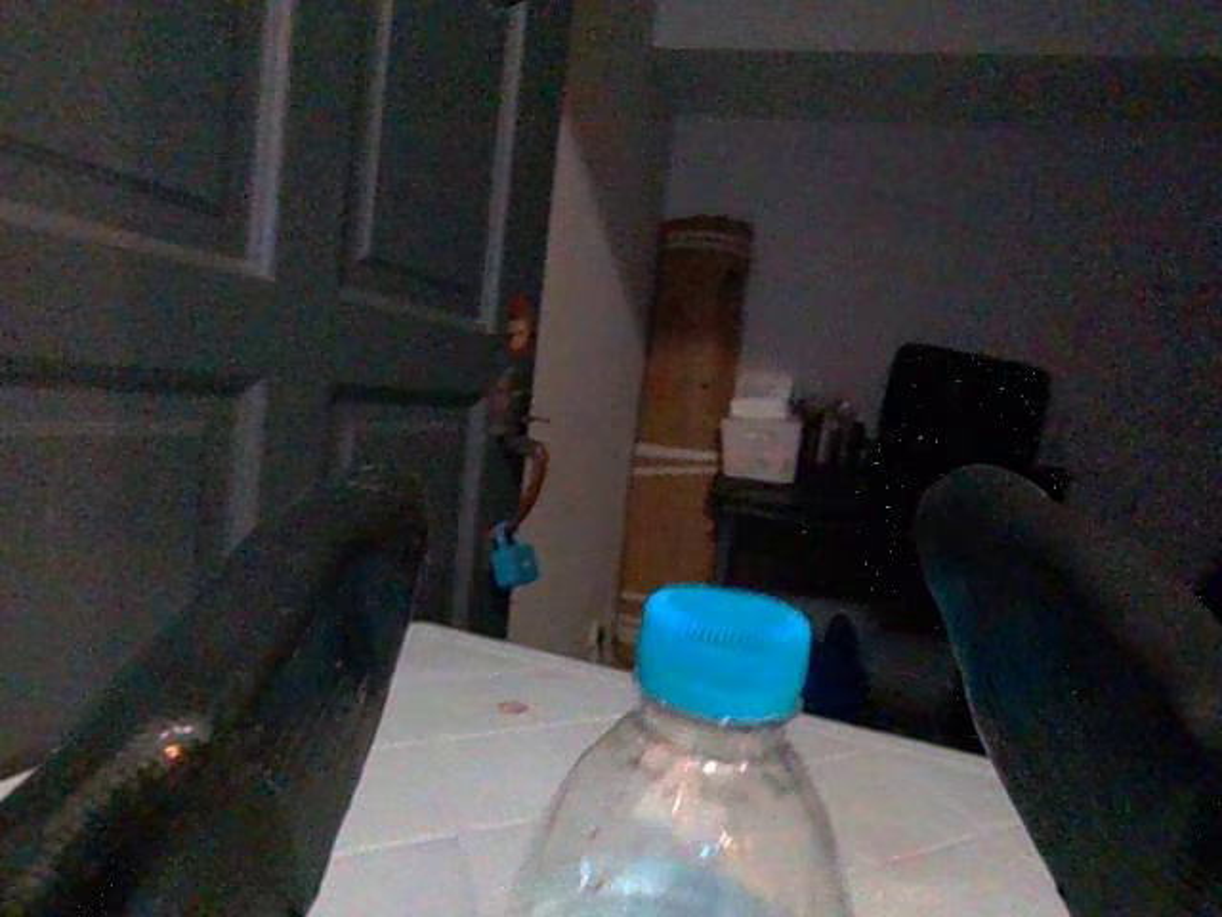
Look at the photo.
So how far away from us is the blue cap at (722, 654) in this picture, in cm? Approx. 12.1 centimetres
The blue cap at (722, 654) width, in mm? Approx. 28 millimetres
